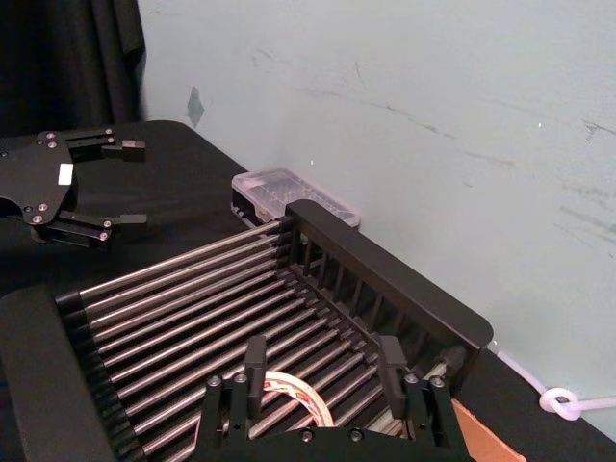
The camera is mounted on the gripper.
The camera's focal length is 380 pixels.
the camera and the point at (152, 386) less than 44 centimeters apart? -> Yes
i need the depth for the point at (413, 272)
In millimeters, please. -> 309 millimeters
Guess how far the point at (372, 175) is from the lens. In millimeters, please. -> 422 millimeters
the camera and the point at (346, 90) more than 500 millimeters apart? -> No
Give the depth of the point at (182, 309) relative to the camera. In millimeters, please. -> 349 millimeters
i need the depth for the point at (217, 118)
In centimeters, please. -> 67.0 centimeters
